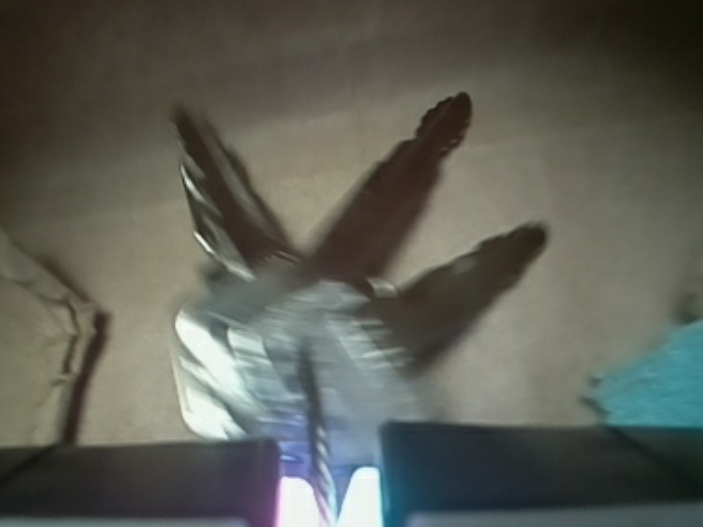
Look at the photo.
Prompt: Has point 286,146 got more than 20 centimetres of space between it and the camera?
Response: no

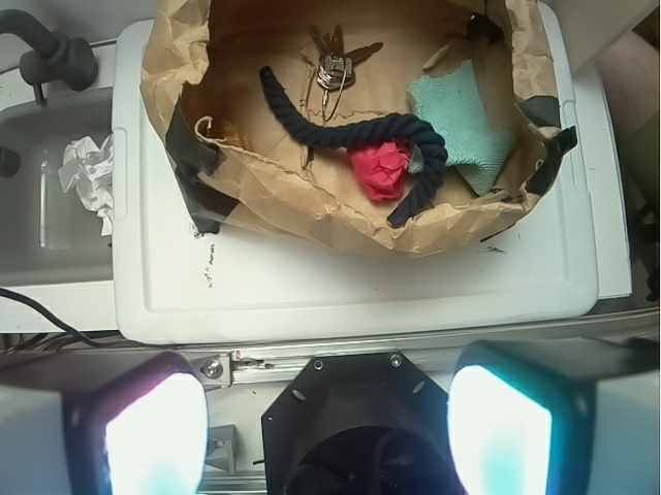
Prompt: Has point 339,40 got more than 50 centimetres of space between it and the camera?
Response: no

